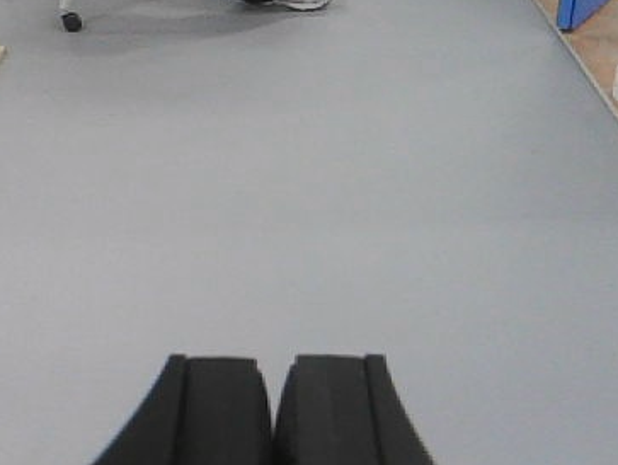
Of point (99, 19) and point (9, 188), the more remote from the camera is point (99, 19).
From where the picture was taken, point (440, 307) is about 1.4 metres away.
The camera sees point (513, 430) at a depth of 1.2 metres.
